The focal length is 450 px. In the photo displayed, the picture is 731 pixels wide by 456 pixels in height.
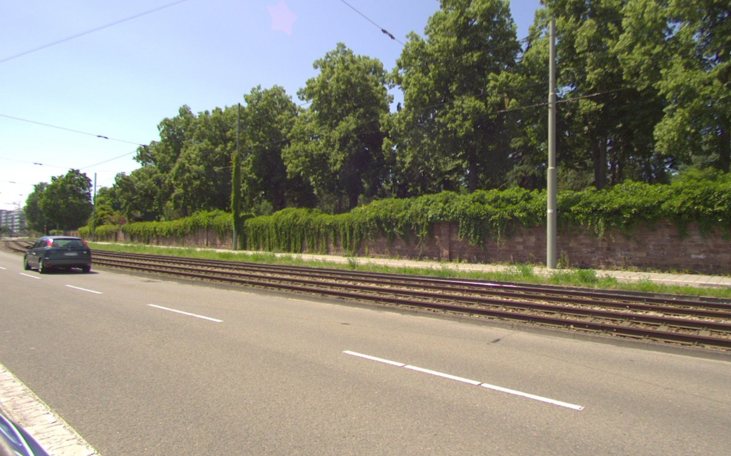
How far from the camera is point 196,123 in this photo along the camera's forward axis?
5169 cm

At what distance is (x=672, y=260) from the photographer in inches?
623

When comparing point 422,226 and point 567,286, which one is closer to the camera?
point 567,286

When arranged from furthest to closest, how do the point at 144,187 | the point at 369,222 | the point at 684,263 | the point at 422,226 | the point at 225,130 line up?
the point at 144,187, the point at 225,130, the point at 369,222, the point at 422,226, the point at 684,263

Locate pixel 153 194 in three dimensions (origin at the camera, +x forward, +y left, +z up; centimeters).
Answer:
(6837, 3116, 479)

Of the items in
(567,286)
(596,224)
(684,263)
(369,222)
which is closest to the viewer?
(567,286)

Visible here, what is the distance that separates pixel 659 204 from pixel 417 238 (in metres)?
11.2

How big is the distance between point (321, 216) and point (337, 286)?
18.5 metres

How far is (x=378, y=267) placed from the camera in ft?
59.5

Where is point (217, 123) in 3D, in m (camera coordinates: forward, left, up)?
(51.54, 16.49, 11.44)

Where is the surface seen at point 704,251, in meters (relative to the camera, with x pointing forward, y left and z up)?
(15.21, -11.74, -0.80)

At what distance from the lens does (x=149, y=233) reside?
58.4 m

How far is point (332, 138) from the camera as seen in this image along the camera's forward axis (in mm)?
35816

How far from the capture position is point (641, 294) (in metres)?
11.1

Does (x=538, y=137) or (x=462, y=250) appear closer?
(x=462, y=250)

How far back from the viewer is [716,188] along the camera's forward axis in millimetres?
14617

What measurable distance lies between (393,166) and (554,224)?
20222mm

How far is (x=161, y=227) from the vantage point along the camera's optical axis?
177 feet

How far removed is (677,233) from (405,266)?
9804mm

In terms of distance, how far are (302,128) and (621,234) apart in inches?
990

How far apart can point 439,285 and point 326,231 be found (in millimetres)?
17427

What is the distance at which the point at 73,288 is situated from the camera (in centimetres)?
1152

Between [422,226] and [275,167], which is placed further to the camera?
[275,167]
